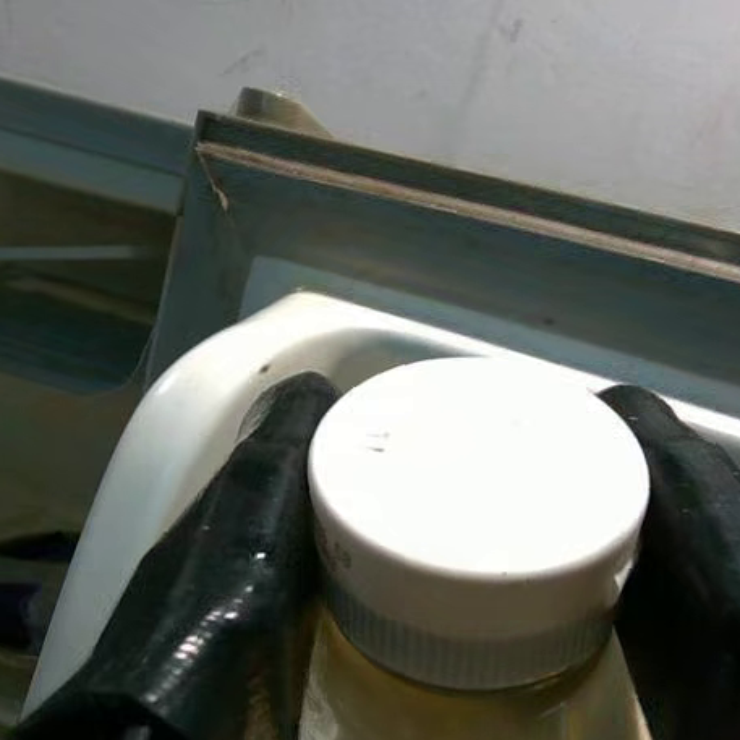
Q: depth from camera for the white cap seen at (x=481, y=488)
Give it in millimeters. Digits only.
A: 68
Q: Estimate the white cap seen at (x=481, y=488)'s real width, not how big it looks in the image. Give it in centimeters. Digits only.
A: 3.3
